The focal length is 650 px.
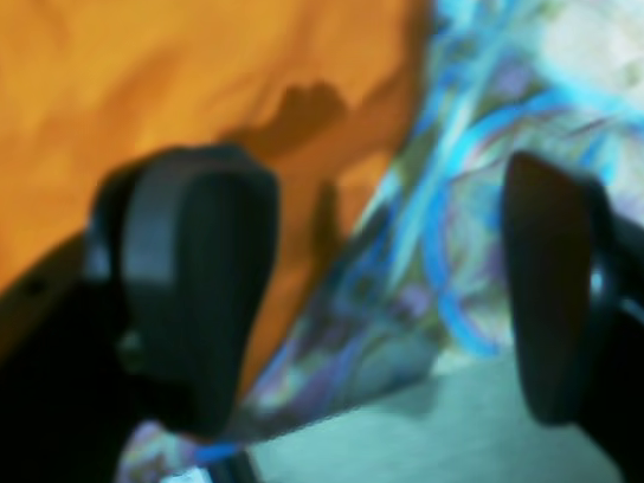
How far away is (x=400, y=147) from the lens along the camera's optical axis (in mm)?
194

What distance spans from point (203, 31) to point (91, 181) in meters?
0.054

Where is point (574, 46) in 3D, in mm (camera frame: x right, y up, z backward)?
(77, 59, -191)

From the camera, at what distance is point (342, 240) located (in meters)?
0.198

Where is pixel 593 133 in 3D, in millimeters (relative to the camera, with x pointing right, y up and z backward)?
(84, 33, -194)

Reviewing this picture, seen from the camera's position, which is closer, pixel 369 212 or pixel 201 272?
pixel 201 272

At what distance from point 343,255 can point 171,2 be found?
0.089 m

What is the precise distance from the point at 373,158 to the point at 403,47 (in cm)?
3.3

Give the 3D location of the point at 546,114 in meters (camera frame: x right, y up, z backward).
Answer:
(0.069, 0.039, -0.194)

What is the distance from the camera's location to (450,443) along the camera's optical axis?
3.153 feet

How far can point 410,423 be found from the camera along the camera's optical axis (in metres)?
0.959

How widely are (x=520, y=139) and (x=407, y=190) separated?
0.038 metres

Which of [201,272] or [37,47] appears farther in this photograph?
[37,47]

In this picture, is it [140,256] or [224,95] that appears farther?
[224,95]

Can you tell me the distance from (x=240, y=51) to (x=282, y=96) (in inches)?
0.68

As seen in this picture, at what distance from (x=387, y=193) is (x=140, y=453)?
4.46 inches

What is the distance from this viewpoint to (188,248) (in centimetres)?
8.5

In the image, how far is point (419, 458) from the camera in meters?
0.964

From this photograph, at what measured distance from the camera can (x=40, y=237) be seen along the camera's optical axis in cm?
19.6

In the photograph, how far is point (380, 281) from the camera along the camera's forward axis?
0.200m

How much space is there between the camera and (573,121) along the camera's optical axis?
194mm
